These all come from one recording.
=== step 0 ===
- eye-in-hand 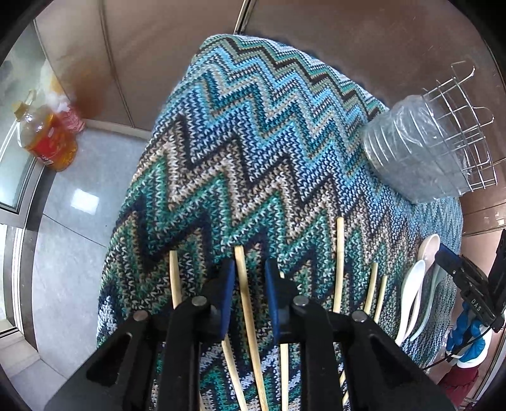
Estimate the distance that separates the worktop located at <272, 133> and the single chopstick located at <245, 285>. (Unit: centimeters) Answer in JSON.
{"result_cm": 11.4}
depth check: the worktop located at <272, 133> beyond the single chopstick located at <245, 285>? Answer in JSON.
{"result": true}
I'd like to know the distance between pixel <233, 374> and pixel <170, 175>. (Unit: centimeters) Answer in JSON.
{"result_cm": 14.5}
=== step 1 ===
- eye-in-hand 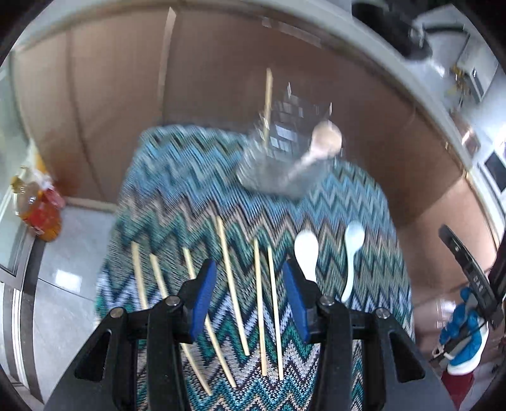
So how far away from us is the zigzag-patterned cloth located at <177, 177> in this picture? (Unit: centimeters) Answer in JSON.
{"result_cm": 30.2}
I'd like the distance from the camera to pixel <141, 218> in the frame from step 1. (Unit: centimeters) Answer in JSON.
{"result_cm": 24.1}
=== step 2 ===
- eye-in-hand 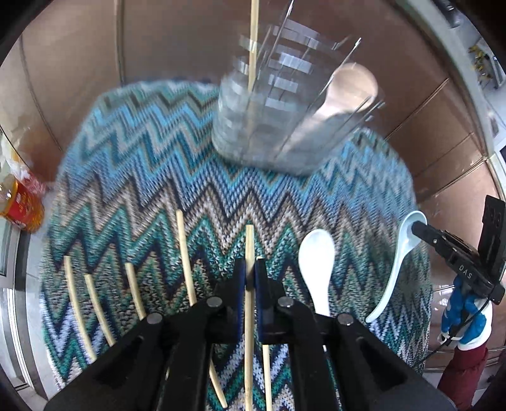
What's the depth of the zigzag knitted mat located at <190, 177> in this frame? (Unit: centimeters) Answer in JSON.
{"result_cm": 18.8}
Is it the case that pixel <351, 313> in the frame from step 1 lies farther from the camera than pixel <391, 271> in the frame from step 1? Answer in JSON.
{"result": false}
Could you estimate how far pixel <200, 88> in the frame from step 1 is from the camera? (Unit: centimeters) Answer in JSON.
{"result_cm": 31.6}
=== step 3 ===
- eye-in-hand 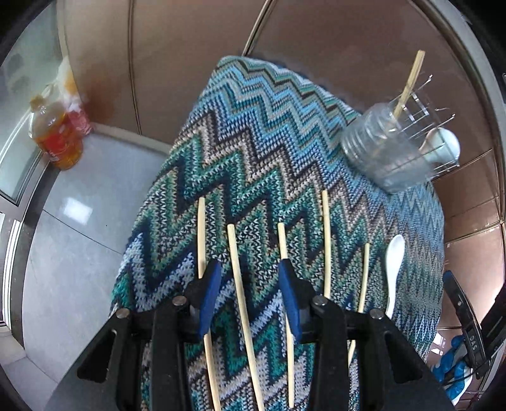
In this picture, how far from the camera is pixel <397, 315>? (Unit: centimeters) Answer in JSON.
{"result_cm": 19.4}
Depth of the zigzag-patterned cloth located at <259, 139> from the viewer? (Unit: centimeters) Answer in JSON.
{"result_cm": 18.9}
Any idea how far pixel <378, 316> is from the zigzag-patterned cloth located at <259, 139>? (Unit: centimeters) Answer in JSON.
{"result_cm": 18.1}
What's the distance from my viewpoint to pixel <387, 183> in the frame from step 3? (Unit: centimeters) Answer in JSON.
{"result_cm": 23.1}
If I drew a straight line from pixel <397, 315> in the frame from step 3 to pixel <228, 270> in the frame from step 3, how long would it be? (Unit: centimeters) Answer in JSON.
{"result_cm": 26.0}
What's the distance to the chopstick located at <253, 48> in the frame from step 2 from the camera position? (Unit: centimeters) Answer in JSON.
{"result_cm": 11.0}
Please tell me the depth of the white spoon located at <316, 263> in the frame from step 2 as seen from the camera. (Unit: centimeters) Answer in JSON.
{"result_cm": 18.1}
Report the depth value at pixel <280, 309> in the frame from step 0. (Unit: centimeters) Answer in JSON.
{"result_cm": 7.7}
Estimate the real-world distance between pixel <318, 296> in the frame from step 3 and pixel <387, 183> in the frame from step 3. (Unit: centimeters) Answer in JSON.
{"result_cm": 24.1}
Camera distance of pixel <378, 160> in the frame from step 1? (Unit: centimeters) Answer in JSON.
{"result_cm": 47.5}
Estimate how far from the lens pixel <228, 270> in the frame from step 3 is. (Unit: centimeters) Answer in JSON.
{"result_cm": 14.7}
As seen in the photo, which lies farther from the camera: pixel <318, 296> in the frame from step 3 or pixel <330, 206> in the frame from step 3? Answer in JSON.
{"result": "pixel <330, 206> in the frame from step 3"}
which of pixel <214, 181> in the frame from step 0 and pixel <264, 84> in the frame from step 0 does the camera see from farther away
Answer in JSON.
{"result": "pixel <264, 84> in the frame from step 0"}
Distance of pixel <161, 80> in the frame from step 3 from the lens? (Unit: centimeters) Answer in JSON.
{"result_cm": 33.2}
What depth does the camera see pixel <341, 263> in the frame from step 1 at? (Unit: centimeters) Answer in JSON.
{"result_cm": 31.0}
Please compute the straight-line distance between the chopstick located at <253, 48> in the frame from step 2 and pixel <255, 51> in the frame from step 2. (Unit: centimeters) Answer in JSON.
{"result_cm": 0.3}
